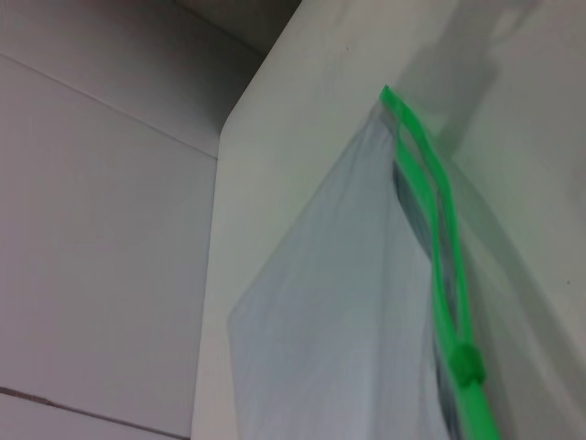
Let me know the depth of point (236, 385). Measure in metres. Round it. About 0.44 m.
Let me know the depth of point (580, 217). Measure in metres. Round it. About 0.20 m.
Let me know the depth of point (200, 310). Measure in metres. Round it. About 0.60 m.
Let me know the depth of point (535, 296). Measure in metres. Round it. About 0.21 m.
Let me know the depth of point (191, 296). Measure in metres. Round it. About 0.61 m.
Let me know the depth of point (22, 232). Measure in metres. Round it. About 0.54 m.
